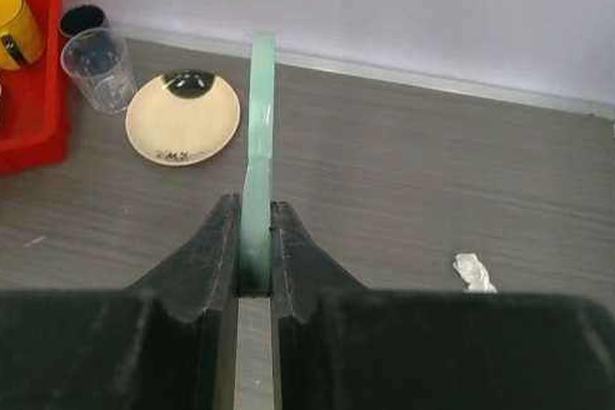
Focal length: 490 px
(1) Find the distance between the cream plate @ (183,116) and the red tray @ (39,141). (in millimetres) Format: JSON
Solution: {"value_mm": 182}
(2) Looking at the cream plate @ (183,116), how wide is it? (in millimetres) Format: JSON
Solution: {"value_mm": 149}
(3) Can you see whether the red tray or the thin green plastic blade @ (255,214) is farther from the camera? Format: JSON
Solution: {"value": "red tray"}
